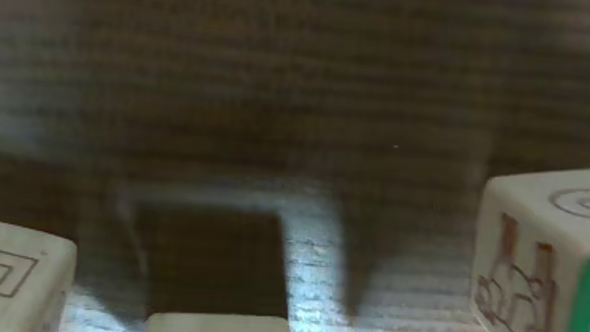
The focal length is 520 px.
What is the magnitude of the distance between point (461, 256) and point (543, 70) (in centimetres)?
3.7

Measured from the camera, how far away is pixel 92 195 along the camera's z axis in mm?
91

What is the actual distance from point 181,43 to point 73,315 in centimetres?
5.8

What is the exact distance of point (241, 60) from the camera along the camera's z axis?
87mm

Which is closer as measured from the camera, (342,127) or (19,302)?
(19,302)

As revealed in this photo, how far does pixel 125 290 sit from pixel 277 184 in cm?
3.7

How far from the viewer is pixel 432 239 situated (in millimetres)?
102

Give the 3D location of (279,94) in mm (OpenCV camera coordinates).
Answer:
(-3, -12, 90)

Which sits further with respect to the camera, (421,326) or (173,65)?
(421,326)

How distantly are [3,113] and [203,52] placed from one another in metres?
0.04

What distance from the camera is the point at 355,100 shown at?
9.2cm

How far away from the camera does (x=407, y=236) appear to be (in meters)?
0.10

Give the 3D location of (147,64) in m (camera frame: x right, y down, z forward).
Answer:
(-0.025, -0.017, 0.085)

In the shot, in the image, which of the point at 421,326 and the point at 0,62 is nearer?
the point at 0,62

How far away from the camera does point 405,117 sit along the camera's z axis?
9.4 centimetres

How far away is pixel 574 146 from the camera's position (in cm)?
10.0

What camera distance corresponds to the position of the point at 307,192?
0.10 meters

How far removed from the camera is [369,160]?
0.313 ft

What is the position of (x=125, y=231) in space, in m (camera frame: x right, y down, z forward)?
(-0.032, 0.012, 0.094)

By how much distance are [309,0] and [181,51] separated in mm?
22

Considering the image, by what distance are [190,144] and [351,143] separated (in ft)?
0.09
